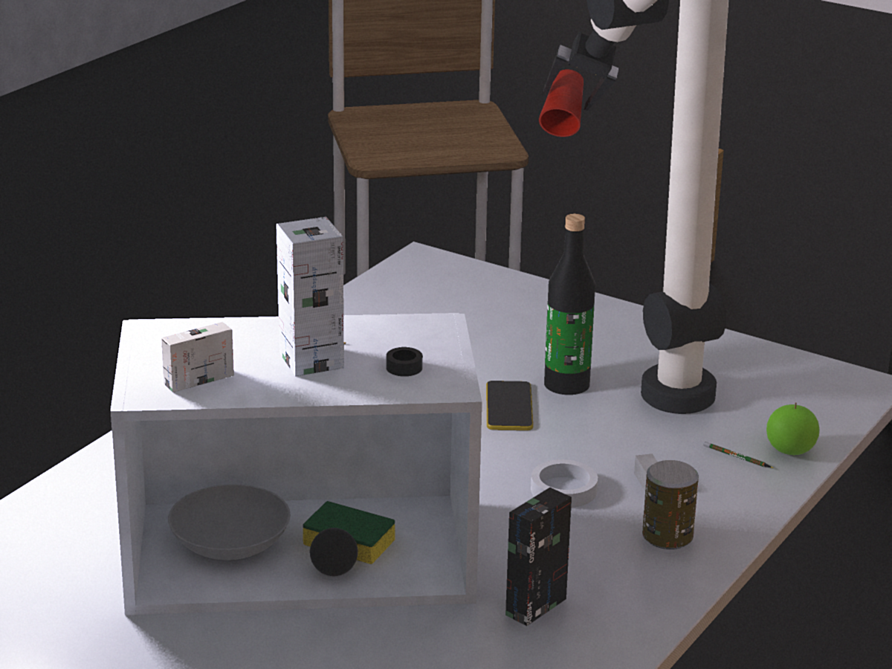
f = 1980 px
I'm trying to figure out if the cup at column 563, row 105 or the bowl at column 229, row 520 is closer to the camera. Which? The bowl.
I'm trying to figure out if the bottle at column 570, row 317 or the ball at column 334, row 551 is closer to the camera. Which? The ball.
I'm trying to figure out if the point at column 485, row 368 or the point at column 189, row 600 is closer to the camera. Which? The point at column 189, row 600.
